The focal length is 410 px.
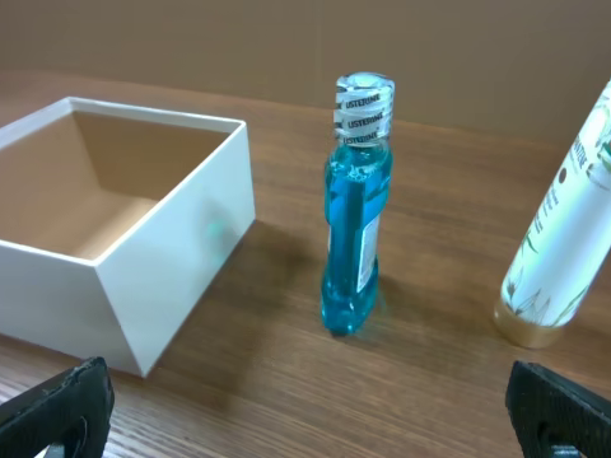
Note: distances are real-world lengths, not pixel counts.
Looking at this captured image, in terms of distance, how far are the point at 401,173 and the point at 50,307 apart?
0.369 metres

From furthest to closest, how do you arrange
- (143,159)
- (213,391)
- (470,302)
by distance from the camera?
(143,159) > (470,302) > (213,391)

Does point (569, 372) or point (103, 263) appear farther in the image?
point (569, 372)

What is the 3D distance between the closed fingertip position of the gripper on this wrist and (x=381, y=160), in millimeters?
158

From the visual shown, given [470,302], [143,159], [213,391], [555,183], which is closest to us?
[555,183]

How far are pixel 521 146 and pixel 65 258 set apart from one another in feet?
1.746

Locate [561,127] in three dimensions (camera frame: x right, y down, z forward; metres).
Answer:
(0.343, -0.135, 0.536)

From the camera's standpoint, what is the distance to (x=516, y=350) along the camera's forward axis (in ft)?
0.951

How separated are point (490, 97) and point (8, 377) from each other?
587 mm

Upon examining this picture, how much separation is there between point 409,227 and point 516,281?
140 millimetres

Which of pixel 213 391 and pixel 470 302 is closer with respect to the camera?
pixel 213 391

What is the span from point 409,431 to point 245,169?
0.782 ft

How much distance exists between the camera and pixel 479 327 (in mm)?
305

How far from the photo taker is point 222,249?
35.3 centimetres

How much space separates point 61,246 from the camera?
1.251 feet

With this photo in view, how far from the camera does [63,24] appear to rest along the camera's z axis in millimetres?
702

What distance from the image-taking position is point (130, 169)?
16.57 inches

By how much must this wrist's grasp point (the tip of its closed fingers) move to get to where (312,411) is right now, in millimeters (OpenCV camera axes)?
(1, 79, 162)

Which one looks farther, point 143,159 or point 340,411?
point 143,159

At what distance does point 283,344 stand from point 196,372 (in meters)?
0.061

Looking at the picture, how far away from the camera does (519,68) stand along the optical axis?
1.679 feet

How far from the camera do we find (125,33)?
67.2 cm

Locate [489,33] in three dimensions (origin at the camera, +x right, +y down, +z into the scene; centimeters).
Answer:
(22.9, -24.3, 50.1)

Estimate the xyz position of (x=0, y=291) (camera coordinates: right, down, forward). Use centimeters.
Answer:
(-19.1, 4.0, 26.5)

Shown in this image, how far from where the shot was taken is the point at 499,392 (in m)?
0.265

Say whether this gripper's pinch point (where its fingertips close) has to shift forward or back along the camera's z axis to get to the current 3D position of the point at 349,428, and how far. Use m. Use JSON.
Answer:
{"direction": "forward", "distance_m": 0.154}

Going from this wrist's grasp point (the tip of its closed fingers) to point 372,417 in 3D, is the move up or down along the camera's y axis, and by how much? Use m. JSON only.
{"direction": "down", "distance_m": 0.082}
